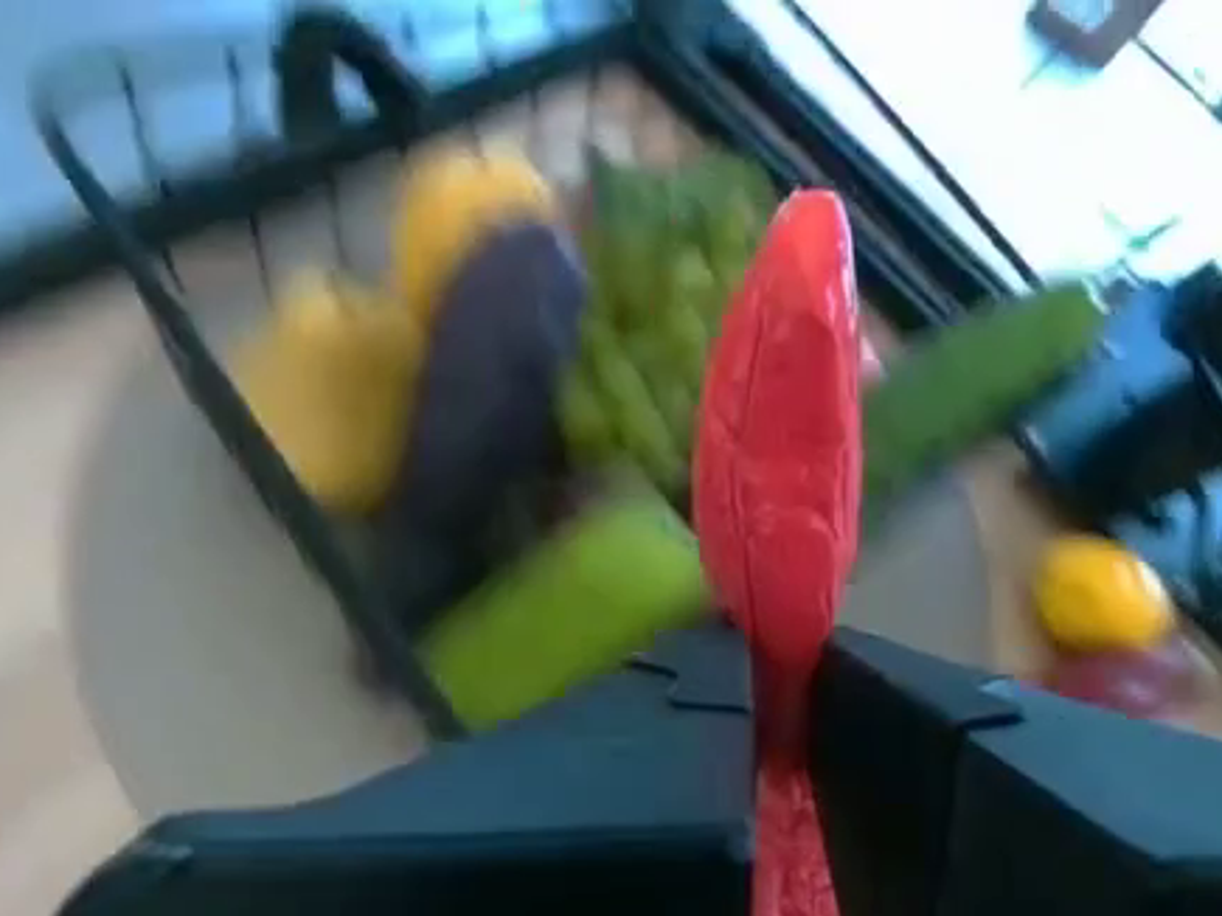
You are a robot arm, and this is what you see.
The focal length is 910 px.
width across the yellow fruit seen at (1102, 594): 60mm.
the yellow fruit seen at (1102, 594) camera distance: 425mm.
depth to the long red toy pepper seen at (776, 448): 103mm.
